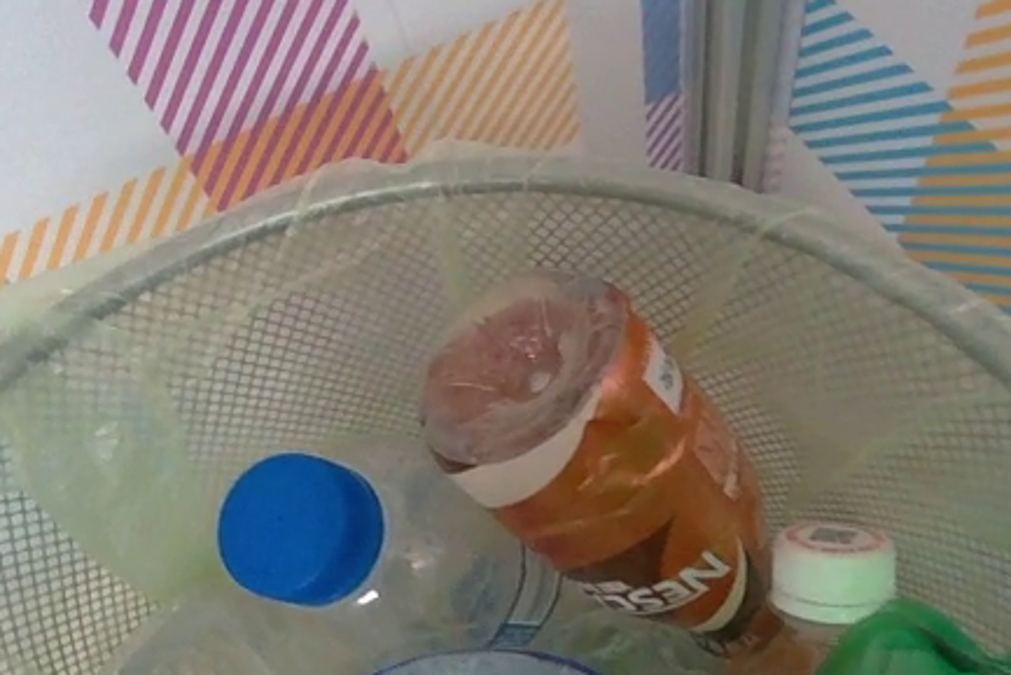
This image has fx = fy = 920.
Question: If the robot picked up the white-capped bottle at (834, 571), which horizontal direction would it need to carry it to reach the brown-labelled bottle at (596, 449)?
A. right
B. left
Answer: B

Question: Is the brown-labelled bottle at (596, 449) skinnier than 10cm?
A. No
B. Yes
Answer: B

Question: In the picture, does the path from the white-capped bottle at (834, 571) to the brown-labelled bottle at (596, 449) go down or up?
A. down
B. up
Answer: B

